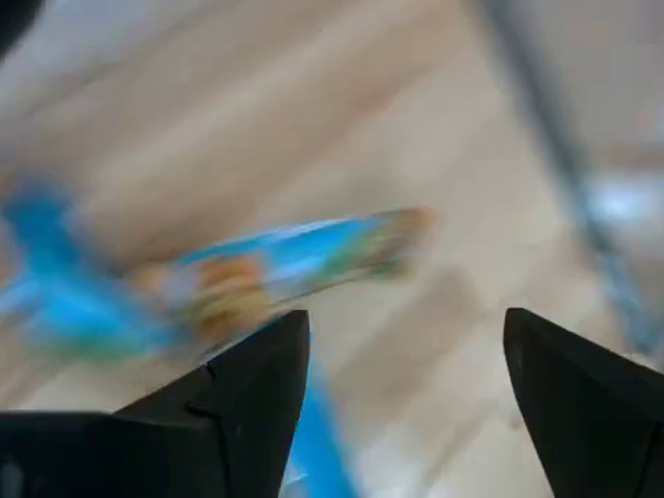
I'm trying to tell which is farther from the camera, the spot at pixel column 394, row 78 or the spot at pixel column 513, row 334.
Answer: spot at pixel column 394, row 78
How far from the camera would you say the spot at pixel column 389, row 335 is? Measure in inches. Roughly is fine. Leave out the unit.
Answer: 9
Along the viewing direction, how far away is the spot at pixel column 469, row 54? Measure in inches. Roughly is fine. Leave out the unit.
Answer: 10
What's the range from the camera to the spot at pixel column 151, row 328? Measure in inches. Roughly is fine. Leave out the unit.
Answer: 7
